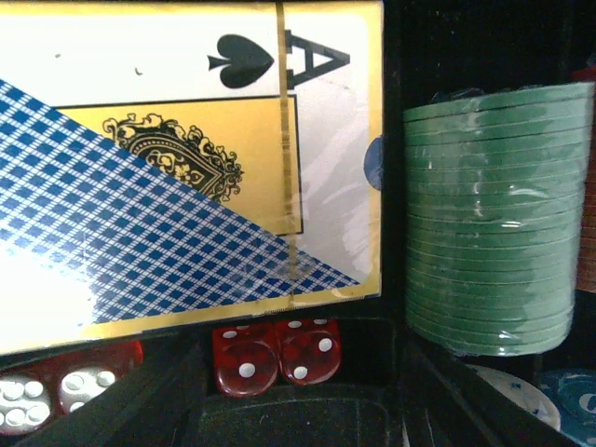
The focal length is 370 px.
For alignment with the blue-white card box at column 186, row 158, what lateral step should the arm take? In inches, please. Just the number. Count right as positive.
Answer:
-0.9
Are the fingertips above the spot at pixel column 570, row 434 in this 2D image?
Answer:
yes
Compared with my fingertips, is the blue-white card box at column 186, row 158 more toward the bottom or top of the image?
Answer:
top
